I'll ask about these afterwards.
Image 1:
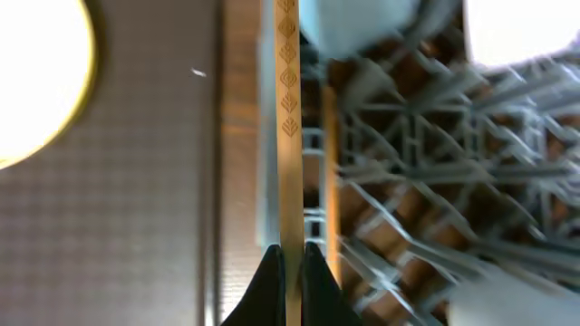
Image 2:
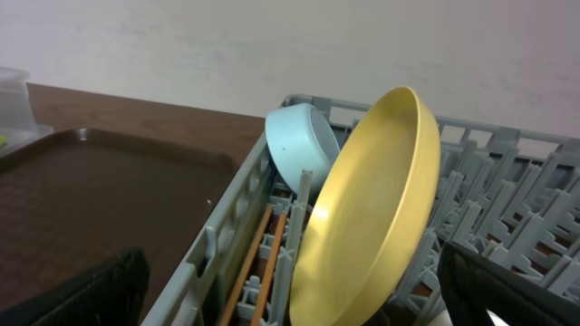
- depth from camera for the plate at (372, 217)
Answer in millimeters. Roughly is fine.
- 237 mm.
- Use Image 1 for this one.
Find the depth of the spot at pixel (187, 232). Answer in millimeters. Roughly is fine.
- 233 mm.
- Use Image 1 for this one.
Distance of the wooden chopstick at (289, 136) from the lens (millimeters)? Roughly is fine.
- 91 mm.
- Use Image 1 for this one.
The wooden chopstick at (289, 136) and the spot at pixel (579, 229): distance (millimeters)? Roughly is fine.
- 276 mm.
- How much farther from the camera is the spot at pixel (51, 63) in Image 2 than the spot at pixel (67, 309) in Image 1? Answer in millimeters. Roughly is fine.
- 419 mm.
